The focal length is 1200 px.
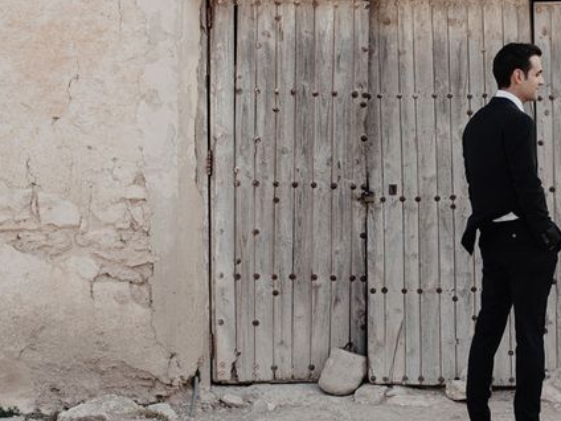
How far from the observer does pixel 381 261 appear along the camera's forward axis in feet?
21.1

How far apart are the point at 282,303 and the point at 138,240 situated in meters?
0.86

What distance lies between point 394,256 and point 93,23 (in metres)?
1.99

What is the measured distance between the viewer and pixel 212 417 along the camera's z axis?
605 cm

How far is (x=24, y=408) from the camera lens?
6174mm

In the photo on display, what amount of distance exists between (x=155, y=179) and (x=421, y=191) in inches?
55.9

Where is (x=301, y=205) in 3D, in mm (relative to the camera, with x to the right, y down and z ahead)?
(110, -25, 6438)

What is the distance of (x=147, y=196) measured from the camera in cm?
615

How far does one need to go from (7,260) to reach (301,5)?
2038 millimetres

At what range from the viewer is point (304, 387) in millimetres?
6392

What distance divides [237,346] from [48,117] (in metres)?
1.55

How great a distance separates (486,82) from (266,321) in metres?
1.73

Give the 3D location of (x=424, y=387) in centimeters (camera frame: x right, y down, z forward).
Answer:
(77, 95, 645)

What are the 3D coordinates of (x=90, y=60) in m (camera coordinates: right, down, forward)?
(-0.97, -0.77, 6.14)

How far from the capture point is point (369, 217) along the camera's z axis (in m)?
6.44

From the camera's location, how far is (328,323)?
6.46 meters

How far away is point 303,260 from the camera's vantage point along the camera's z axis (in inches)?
253

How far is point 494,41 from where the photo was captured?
21.1ft
